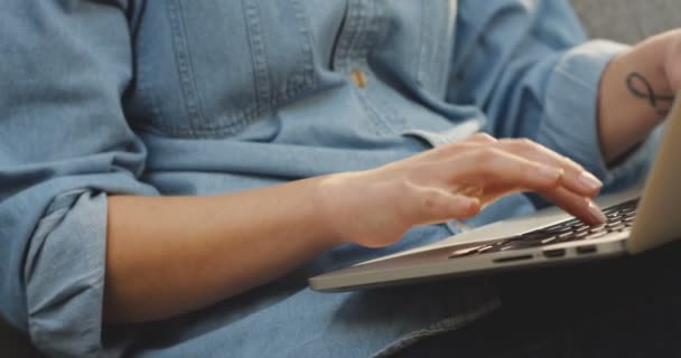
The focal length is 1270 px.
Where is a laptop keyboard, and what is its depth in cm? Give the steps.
Location: (559, 232)
Opposite edges: (449, 256), (635, 214)
Size in the image = √((635 − 449)² + (256 − 214)²) = 191 px
Real size ≈ 11.5 cm
Distance from the camera = focal length × real size / size in the image = 1270 × 11.5 / 191 = 76.5 cm
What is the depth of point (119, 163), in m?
0.89
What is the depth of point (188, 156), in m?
0.94
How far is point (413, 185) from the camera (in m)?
0.78
